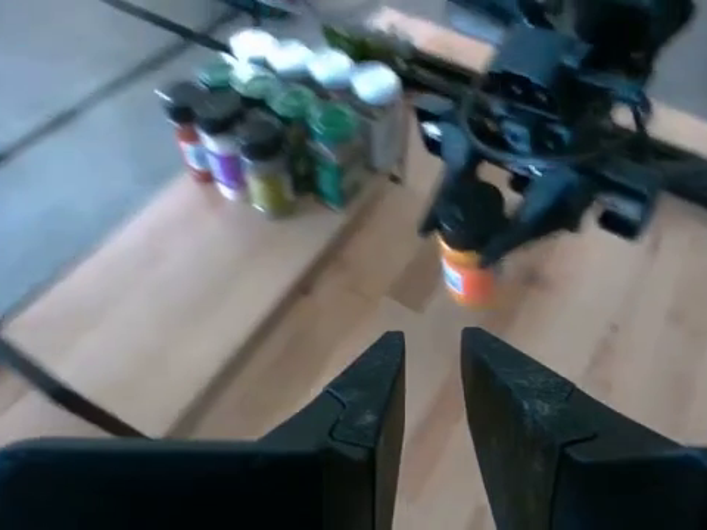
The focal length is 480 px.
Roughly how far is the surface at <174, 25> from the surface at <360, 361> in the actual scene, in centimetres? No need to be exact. 268
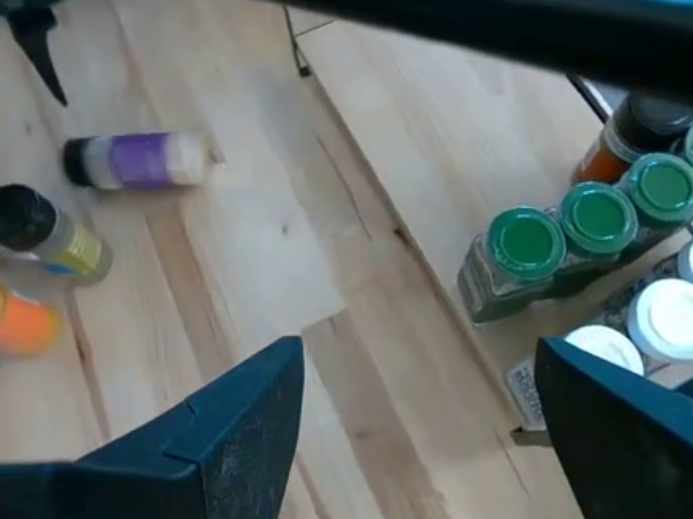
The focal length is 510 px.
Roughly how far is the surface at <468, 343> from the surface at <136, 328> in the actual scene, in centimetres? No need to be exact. 28
